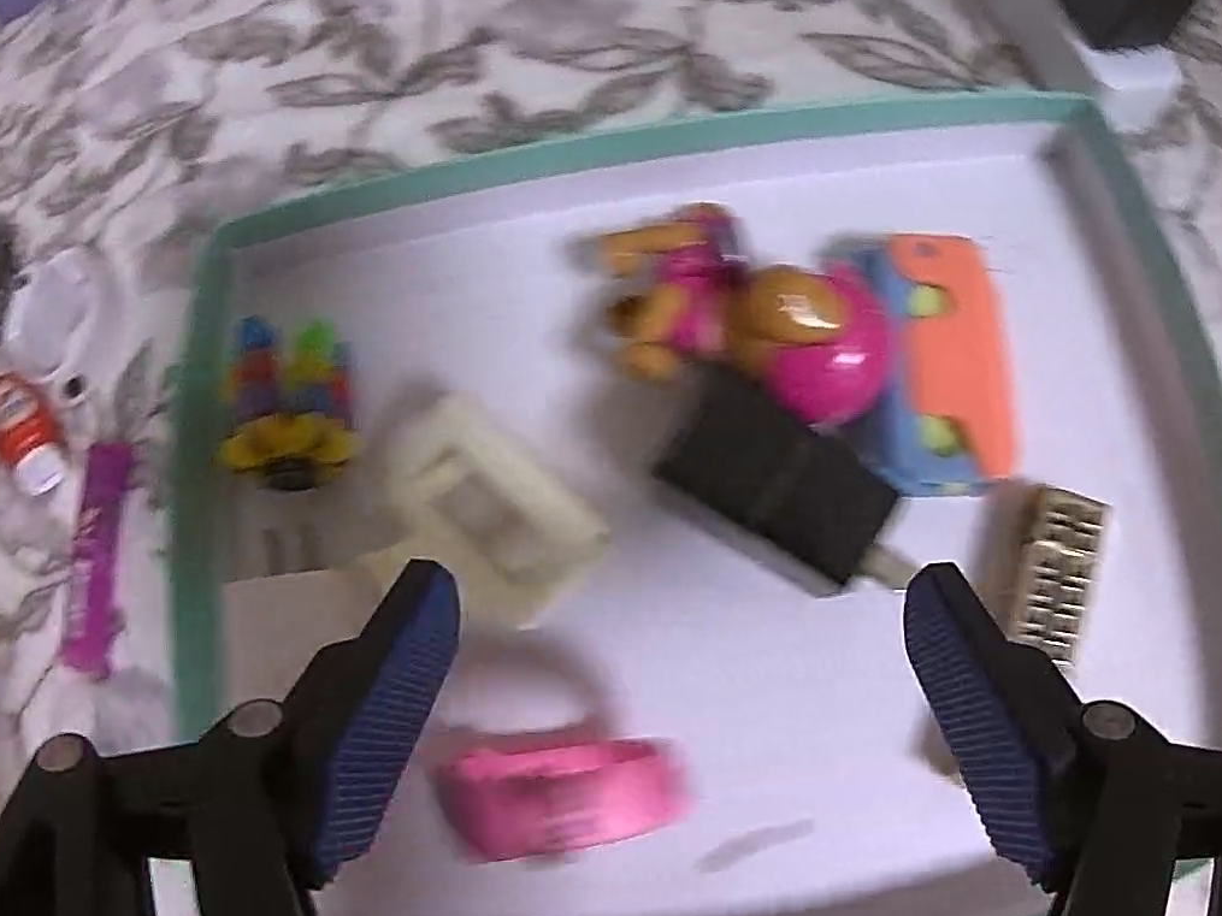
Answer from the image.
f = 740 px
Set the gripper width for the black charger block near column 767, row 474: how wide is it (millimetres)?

27 millimetres

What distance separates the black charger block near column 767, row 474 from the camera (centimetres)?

15.3 centimetres

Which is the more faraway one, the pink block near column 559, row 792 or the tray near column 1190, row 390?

the tray

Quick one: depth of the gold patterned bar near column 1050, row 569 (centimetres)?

16.4 centimetres

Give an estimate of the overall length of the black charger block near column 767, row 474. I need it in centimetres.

5.0 centimetres

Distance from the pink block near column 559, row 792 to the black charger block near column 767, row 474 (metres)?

0.089 metres

